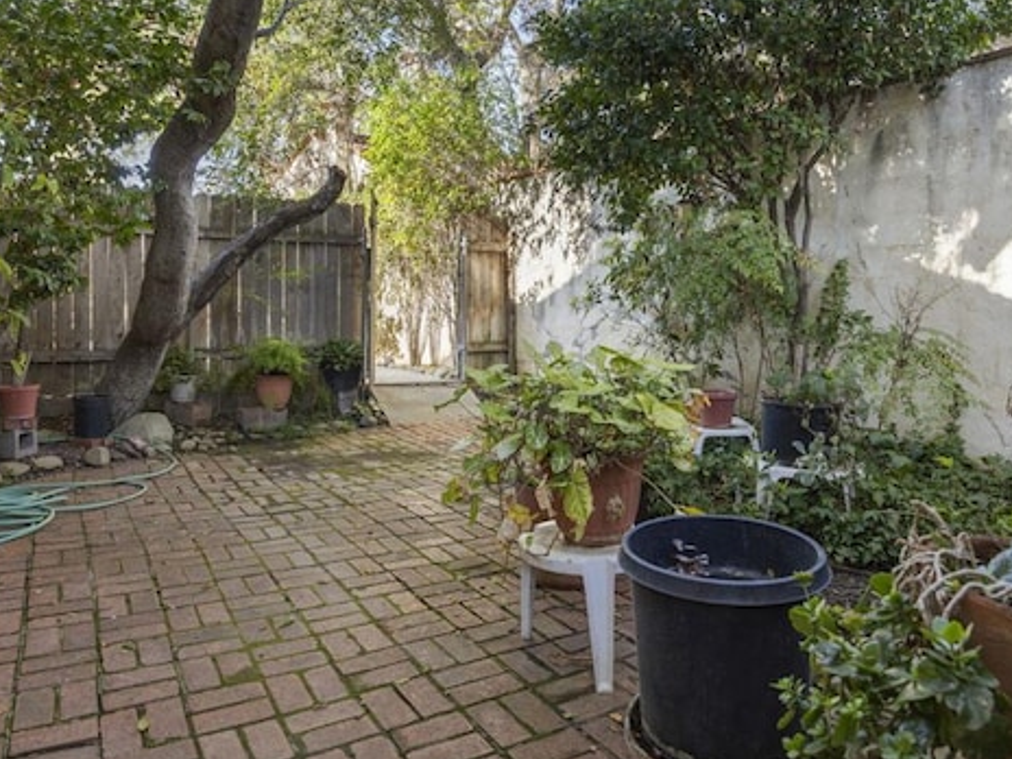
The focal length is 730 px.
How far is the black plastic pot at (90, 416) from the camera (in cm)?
471.1
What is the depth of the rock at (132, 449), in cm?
470.1
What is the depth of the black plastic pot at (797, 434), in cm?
329.7
